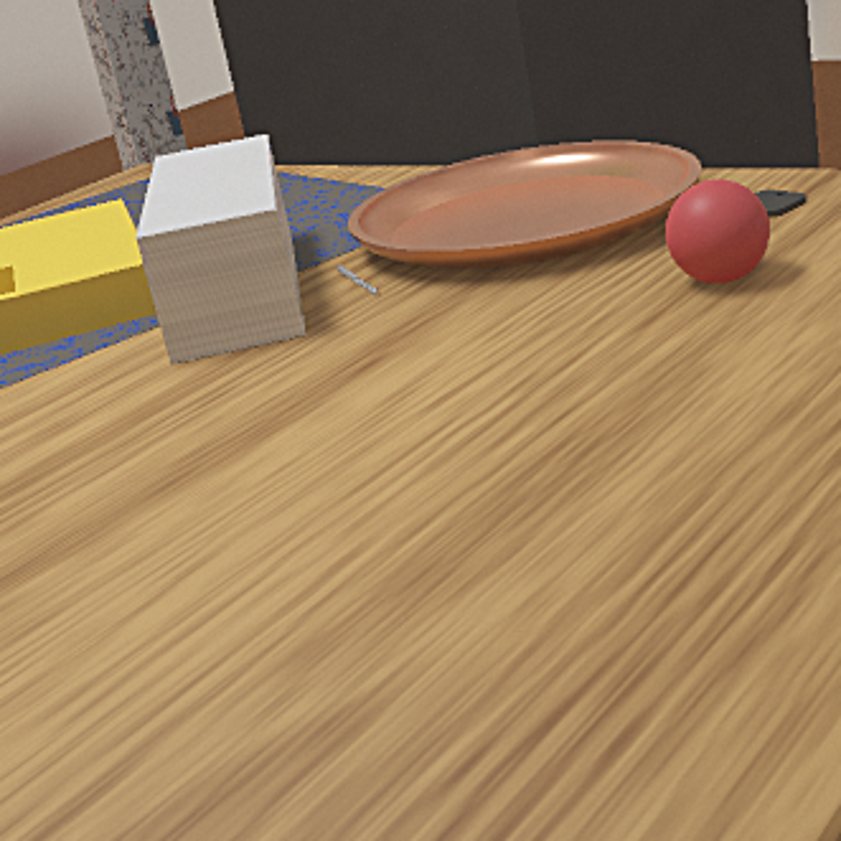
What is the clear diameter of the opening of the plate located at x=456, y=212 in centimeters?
15.6
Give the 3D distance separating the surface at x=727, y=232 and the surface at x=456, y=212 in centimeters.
20.0
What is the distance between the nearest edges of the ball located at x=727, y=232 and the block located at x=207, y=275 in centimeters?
14.8
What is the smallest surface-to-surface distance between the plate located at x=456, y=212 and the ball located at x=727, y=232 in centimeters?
3.7
